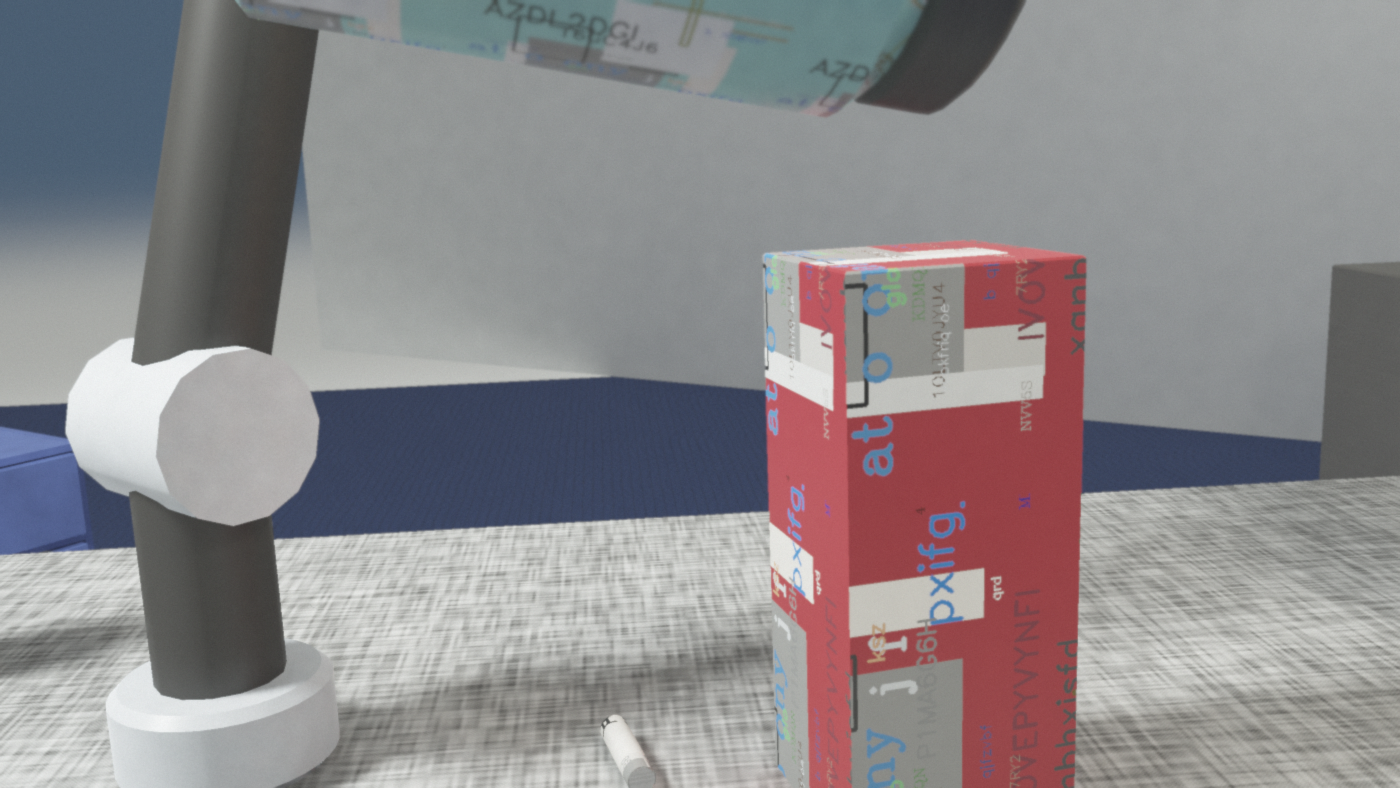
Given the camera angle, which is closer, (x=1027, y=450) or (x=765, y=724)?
(x=1027, y=450)

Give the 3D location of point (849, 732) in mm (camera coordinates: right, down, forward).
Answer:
(46, 103, 394)

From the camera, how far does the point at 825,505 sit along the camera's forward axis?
397mm

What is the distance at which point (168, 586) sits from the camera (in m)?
0.452

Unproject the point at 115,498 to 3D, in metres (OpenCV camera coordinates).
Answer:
(-1.603, 0.287, 3.540)

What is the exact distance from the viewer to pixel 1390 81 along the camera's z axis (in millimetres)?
3424

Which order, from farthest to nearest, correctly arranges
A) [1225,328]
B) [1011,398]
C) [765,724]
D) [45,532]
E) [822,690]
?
[1225,328] → [45,532] → [765,724] → [822,690] → [1011,398]

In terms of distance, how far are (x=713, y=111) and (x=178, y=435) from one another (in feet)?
14.163

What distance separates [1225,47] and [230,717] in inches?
147.46

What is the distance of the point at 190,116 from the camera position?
44.4 centimetres

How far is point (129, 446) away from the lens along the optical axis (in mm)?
432

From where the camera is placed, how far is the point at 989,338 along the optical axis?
0.382 m

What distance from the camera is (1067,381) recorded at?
39.2 cm

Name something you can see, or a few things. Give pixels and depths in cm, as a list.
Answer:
- box [925,513]: 38.7 cm

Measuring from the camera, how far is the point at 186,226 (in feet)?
1.449

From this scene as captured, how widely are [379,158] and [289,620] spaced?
5.235 m

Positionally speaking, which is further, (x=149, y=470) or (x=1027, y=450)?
(x=149, y=470)

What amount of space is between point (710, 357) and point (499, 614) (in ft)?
13.762
